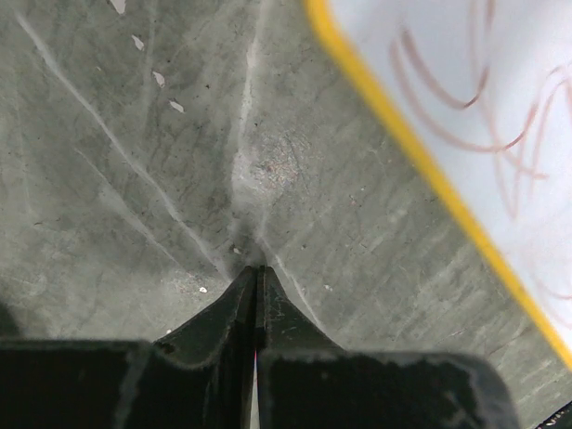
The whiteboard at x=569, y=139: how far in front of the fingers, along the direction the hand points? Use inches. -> 1.7 in.
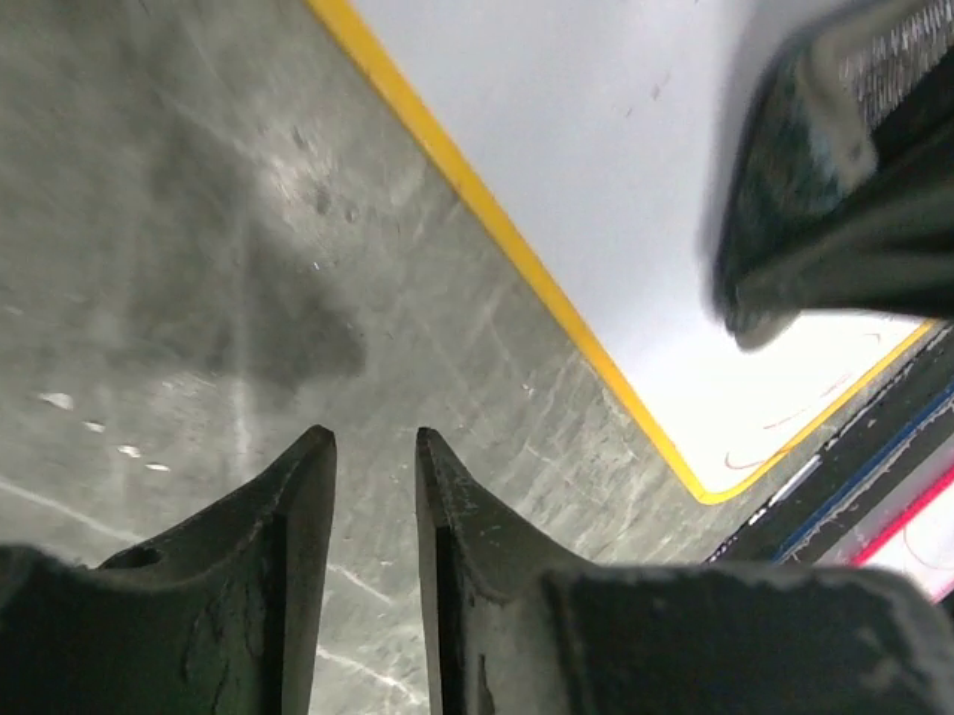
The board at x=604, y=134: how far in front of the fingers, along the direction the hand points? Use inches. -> 2.3 in.
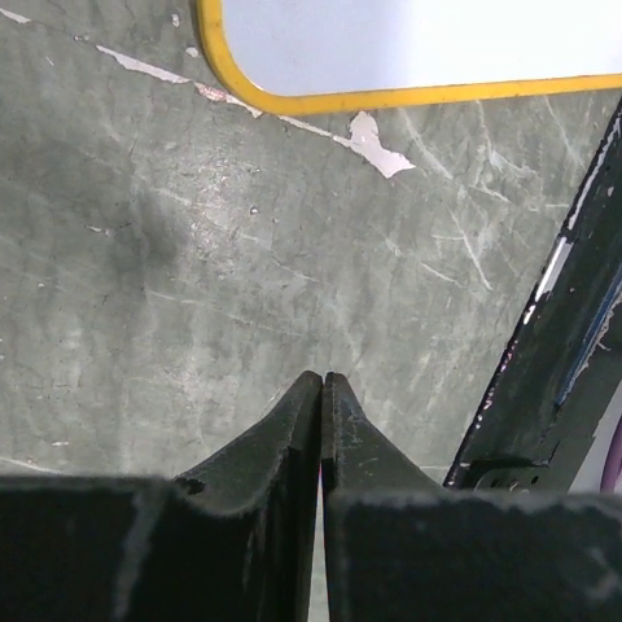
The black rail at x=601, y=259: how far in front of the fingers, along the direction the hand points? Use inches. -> 5.3 in.
